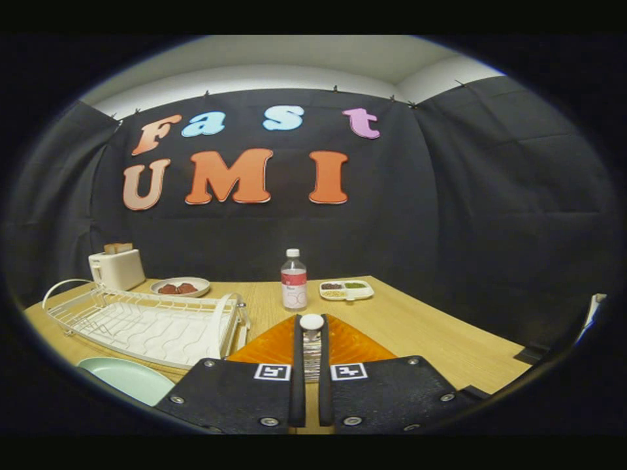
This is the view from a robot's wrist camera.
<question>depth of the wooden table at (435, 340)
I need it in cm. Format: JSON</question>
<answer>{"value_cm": 30.2}</answer>
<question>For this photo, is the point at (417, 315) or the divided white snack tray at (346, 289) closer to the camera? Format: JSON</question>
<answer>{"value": "point at (417, 315)"}</answer>
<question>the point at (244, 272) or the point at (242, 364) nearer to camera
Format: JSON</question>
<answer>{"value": "point at (242, 364)"}</answer>
